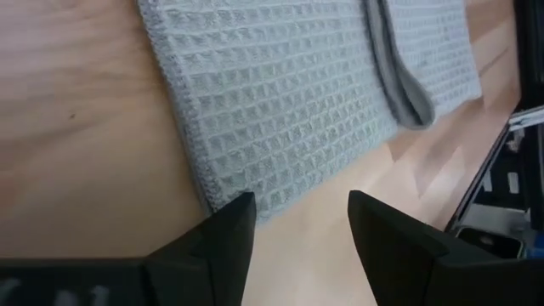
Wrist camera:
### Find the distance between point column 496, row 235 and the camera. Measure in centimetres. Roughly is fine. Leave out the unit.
23

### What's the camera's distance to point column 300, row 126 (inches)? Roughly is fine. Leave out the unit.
5

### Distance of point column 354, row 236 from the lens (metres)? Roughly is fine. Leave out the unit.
0.10

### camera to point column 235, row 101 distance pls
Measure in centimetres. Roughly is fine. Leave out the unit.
10

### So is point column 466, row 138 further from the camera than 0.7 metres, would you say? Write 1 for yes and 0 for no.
0

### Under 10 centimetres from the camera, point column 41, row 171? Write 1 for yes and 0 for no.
1

